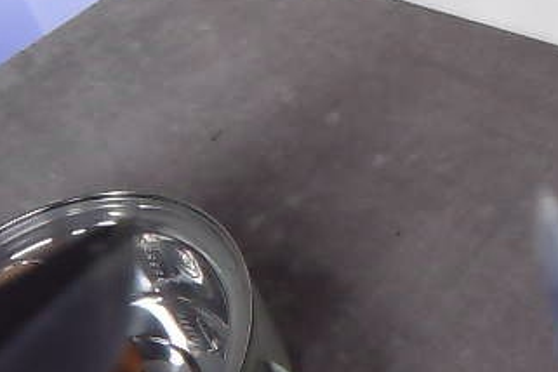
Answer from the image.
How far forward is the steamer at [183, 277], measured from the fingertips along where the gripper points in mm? 344
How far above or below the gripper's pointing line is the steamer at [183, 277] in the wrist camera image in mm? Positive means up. -251
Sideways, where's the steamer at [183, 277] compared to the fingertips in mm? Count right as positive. -111
